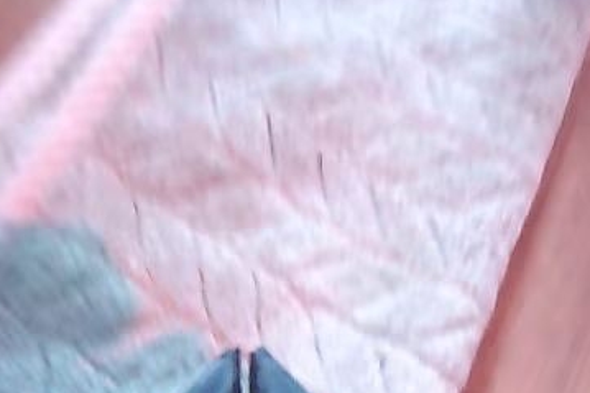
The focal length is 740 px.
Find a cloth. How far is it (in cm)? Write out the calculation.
Location: (286, 157)
Opposite edges: (11, 63), (512, 246)
Span in pixels = sqrt((512 - 11)^2 + (246 - 63)^2) = 533 px
Physical span: about 14.5 cm
Depth = focal length * physical span / span in pixels = 740 * 14.5 / 533 = 20.1 cm
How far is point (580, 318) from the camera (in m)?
0.21
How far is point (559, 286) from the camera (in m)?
0.21
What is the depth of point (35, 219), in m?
0.19
